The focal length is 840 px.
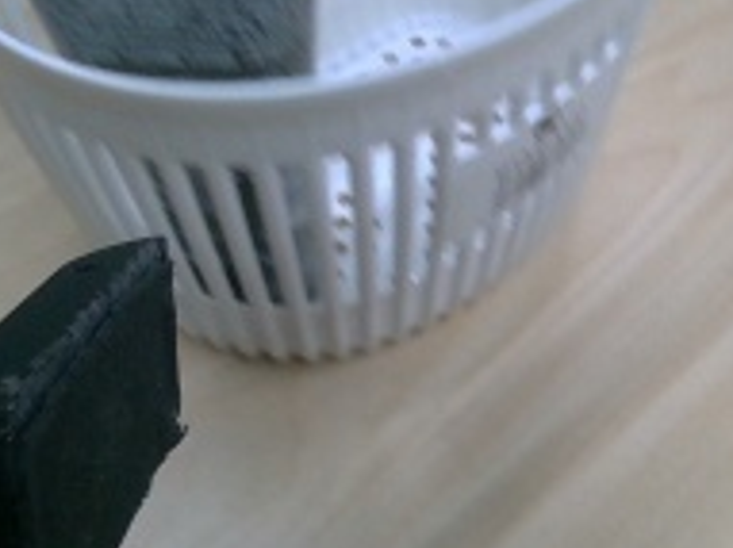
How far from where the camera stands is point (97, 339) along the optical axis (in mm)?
77

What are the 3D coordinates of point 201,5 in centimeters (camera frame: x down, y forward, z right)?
(-4.4, 13.7, -2.7)

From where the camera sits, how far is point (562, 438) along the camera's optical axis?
0.200 metres

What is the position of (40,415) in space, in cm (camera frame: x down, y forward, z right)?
(1.1, 6.8, -2.5)

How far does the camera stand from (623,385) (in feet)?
0.677

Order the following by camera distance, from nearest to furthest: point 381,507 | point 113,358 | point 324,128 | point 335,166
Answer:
point 113,358, point 324,128, point 335,166, point 381,507

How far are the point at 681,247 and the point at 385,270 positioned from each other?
0.318 ft

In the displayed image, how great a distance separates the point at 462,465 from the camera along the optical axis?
19.8 centimetres

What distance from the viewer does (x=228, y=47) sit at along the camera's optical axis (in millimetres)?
143

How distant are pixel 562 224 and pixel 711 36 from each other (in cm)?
10.0

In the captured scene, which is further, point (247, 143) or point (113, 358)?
point (247, 143)

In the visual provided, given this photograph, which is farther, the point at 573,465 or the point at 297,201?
the point at 573,465

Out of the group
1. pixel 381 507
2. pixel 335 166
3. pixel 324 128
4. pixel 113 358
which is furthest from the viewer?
pixel 381 507

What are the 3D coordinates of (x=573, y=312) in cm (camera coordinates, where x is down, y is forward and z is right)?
(1.0, 21.8, 5.5)

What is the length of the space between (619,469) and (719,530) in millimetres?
25

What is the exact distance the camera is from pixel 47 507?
0.227 ft

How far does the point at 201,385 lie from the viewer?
0.694 ft

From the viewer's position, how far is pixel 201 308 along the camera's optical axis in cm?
19.3

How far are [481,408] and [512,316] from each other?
0.027m

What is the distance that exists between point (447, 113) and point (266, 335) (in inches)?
3.15

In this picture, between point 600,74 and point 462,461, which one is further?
point 462,461

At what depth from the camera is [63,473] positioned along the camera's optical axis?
7.2 cm

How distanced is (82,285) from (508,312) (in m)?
0.151
